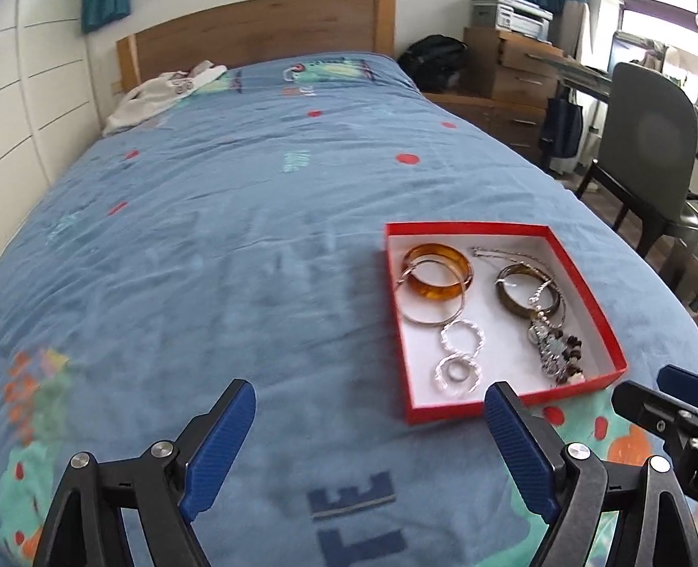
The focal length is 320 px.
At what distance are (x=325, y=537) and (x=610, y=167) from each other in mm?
1260

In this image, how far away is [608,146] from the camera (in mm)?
763

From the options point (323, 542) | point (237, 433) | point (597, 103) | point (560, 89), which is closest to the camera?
point (237, 433)

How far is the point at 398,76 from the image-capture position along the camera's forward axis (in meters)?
1.194

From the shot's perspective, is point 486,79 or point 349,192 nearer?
point 349,192

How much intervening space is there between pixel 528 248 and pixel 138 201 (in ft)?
2.048

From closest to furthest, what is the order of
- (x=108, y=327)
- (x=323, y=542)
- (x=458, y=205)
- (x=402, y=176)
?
1. (x=323, y=542)
2. (x=108, y=327)
3. (x=458, y=205)
4. (x=402, y=176)

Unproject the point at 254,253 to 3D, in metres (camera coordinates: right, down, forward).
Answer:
(-0.107, -0.034, 0.351)

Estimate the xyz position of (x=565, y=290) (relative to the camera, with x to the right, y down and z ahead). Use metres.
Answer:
(0.239, 0.006, 0.296)

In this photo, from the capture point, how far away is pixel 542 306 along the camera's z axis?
28.6 centimetres

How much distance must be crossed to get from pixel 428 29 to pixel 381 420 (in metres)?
1.994

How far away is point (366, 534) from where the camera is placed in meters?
0.162

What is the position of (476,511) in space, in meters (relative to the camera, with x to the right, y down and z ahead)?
(0.085, 0.156, 0.165)

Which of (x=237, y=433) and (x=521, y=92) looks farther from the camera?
(x=521, y=92)

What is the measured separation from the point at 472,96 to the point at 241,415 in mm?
1819

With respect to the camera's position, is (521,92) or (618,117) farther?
(521,92)

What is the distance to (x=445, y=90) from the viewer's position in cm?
145.3

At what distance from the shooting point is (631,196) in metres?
0.706

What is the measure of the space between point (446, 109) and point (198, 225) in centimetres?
149.0

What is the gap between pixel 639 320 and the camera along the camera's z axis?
25.5 cm

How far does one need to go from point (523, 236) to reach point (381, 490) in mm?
312

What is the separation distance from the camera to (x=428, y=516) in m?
0.167

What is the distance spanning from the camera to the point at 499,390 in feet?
0.320
